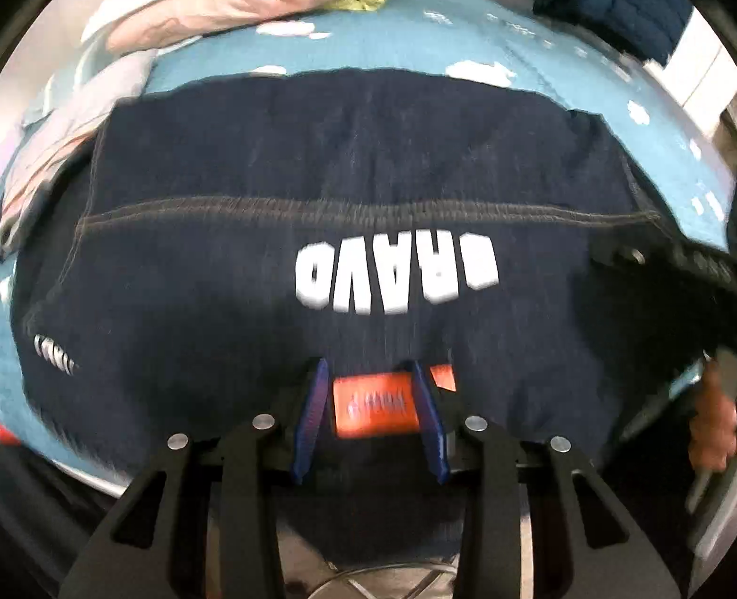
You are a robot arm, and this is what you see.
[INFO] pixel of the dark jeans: (351, 182)
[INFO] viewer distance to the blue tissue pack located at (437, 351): Not found
